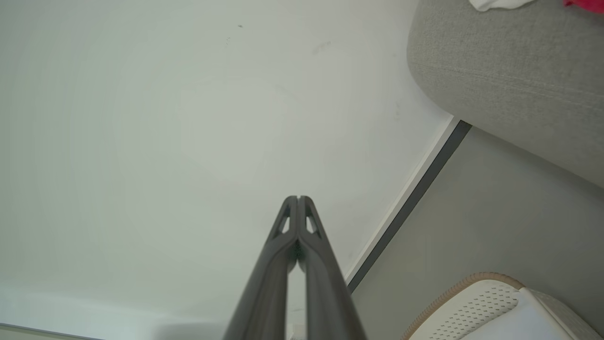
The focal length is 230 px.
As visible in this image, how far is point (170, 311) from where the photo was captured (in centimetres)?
90.0

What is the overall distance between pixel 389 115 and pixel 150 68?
52.9 centimetres

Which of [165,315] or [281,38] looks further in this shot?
[165,315]

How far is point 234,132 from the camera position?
544 millimetres

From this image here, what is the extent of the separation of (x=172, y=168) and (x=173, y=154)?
0.042 metres

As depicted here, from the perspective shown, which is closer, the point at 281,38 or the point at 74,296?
the point at 281,38

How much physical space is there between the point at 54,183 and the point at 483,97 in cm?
89.7

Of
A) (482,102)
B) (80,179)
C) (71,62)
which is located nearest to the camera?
(482,102)

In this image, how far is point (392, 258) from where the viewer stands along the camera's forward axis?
0.743 meters

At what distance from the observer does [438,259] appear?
1.911 ft

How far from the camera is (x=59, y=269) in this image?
73.0 centimetres

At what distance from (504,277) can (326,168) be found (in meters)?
0.414

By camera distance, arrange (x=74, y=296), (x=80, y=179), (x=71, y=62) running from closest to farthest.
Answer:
(x=71, y=62) → (x=80, y=179) → (x=74, y=296)

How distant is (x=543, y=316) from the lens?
254mm

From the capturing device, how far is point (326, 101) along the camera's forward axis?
0.523 m

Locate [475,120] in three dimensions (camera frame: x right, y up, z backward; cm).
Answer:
(22.5, 8.5, -29.0)

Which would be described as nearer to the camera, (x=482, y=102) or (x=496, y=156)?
(x=482, y=102)

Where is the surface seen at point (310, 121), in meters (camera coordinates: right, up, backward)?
(0.023, 0.153, -0.544)

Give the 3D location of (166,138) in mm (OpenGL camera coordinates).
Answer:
(-314, 114, -540)

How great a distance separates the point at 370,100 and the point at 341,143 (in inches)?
4.62

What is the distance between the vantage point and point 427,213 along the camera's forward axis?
65.2 cm

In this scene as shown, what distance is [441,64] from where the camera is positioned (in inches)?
10.84
